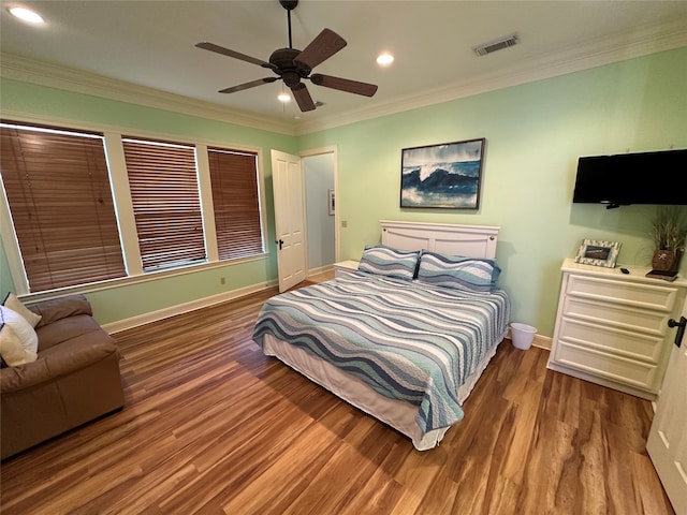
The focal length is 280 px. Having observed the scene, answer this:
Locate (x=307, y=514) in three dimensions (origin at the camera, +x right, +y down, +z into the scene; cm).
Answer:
(-18, 126, 135)

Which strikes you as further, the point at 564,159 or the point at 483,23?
the point at 564,159

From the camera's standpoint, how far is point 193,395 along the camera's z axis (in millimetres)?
2178

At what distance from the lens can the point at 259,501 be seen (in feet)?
4.62

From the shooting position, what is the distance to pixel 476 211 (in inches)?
121

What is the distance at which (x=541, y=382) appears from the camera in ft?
7.51

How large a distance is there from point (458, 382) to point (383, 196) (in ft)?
8.67

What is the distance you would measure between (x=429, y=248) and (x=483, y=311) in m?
1.25

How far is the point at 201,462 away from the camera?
5.32ft

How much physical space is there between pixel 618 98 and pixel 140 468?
4.28 m

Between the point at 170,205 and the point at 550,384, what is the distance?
4445mm

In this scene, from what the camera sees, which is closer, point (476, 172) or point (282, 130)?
point (476, 172)

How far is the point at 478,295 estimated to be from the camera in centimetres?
263

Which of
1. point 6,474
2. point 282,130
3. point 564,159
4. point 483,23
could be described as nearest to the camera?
point 6,474

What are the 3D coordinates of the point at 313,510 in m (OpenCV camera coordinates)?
(-0.15, 1.25, 1.37)

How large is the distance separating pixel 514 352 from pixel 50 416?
3687 mm

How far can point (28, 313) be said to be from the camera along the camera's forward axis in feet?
7.41

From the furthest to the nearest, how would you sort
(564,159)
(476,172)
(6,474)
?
(476,172) → (564,159) → (6,474)

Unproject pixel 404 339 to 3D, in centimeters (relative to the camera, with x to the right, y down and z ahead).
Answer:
(41, 55, 184)

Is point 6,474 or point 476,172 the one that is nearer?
point 6,474

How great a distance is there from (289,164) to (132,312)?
2936 millimetres

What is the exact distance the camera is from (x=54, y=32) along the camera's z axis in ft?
6.65

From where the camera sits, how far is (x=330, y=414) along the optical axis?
197 cm
